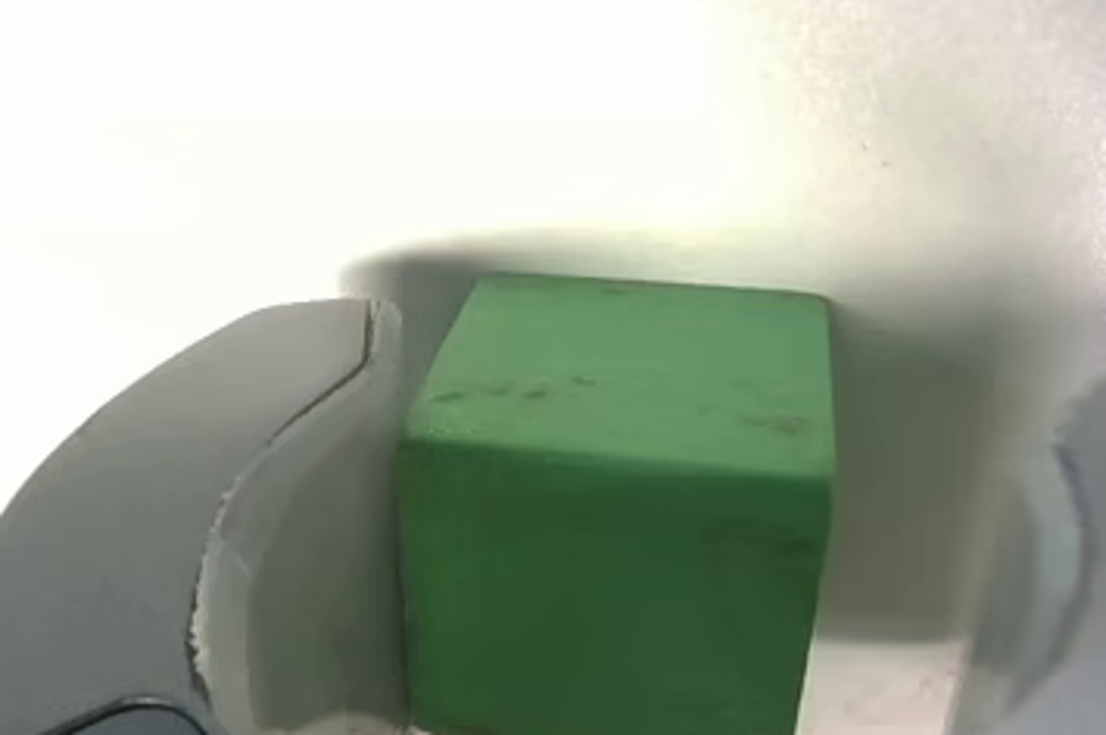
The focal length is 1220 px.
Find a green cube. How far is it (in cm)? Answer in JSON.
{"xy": [621, 524], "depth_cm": 11.3}
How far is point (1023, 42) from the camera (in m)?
0.120
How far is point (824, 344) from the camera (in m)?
0.127
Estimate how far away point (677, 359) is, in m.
0.125
